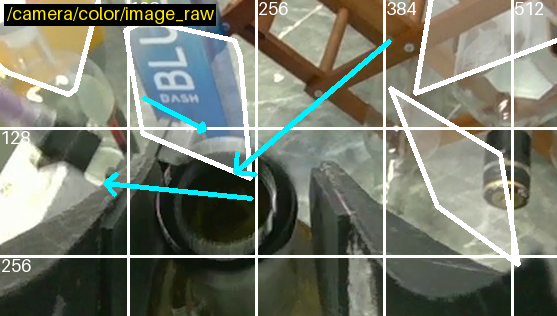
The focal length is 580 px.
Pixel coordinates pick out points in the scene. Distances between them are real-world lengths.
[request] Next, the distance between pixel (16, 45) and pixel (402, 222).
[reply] 40.8 centimeters
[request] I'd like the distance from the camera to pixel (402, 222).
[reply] 10.0 centimeters
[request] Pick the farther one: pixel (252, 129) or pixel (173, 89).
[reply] pixel (252, 129)
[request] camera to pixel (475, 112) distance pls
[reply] 43.0 centimeters
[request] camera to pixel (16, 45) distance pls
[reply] 43.0 centimeters
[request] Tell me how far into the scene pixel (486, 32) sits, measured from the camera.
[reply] 43.0 centimeters
